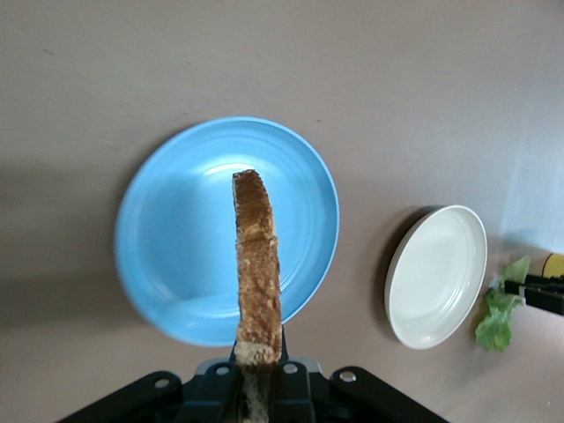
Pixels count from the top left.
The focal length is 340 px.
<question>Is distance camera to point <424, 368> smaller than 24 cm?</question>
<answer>No.</answer>
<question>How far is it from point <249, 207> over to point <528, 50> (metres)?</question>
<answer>Somewhere around 0.563 m.</answer>
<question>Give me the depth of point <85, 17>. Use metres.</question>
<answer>It's about 0.228 m away.</answer>
